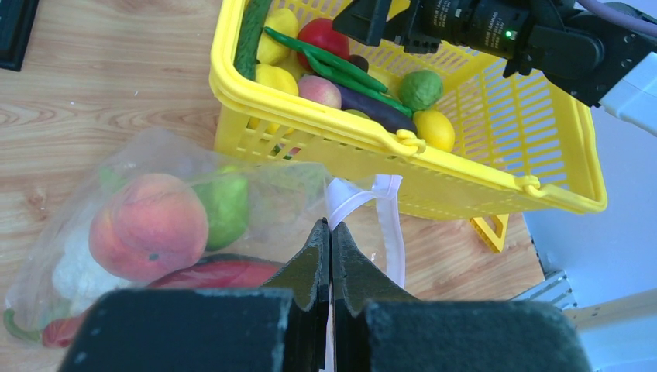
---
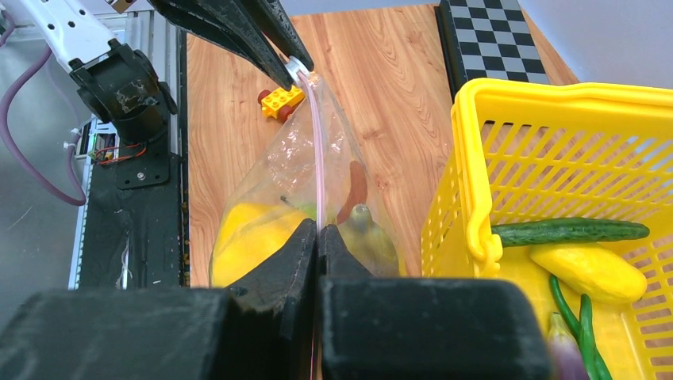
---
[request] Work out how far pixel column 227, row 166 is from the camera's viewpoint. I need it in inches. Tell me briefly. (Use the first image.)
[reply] 13.2in, roughly.
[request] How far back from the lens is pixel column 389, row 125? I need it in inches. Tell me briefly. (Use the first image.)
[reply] Roughly 20.6in.
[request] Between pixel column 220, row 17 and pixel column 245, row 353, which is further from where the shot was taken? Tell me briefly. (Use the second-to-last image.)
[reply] Pixel column 220, row 17, I'd say.
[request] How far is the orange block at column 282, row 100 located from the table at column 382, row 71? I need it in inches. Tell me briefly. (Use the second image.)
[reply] About 8.0in apart.
